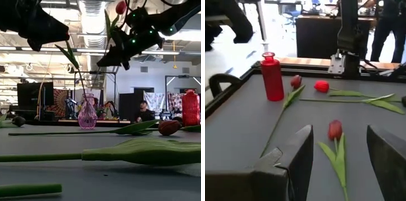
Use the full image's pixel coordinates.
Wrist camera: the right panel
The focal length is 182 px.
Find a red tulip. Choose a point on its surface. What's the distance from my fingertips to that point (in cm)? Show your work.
Where the fingertips would meet: pixel (340, 134), depth ≈ 11.0 cm
Red tulip: pixel (335, 129), depth ≈ 38.8 cm
Forward = object depth - fingertip depth = 38.8 - 11.0 = 27.8 cm
Right of the fingertips ≈ 1.5 cm
Down from the fingertips ≈ 4.0 cm
Total distance = sqrt(forward^2 + right^2 + down^2) = sqrt(27.8^2 + 1.5^2 + 4.0^2) = 28.1 cm
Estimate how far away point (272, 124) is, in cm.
44.3
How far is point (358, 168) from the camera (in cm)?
33.5
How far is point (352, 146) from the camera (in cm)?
38.2
